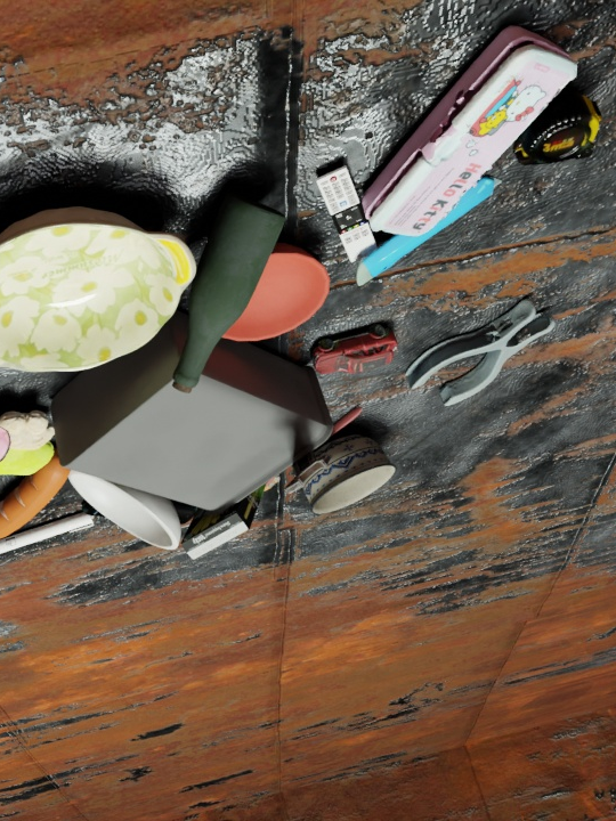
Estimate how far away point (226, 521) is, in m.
1.212
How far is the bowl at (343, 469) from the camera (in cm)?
127.3
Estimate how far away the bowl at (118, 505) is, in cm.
118.6
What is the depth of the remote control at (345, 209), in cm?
93.6
